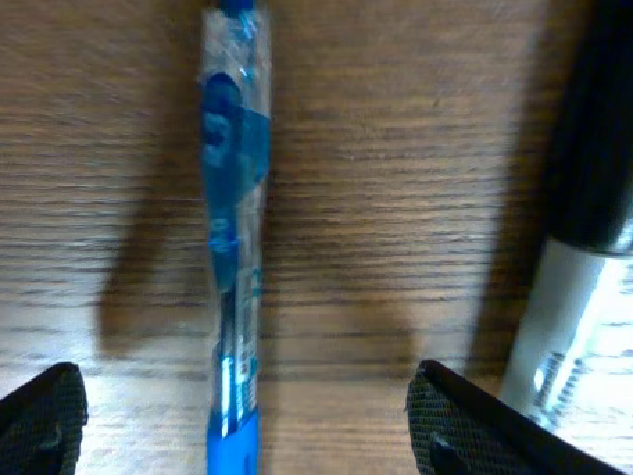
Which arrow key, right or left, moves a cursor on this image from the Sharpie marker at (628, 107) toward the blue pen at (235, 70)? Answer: left
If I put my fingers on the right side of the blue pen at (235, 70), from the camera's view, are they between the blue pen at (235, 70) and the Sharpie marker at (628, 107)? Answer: yes
